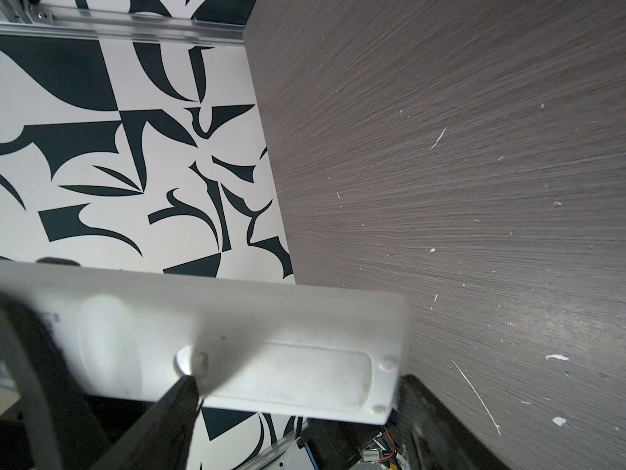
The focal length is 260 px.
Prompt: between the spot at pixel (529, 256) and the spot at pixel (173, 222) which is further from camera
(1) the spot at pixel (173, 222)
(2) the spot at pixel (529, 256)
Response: 1

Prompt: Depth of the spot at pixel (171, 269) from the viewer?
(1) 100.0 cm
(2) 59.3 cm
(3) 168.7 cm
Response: 2

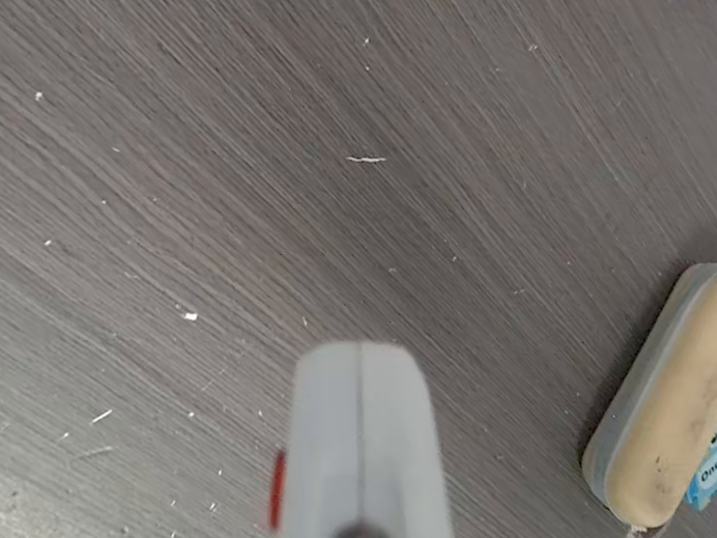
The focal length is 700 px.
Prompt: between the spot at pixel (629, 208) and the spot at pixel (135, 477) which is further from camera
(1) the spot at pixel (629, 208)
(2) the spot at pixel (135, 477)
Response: 1

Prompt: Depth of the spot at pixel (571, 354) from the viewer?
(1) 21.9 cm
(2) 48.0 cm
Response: 2

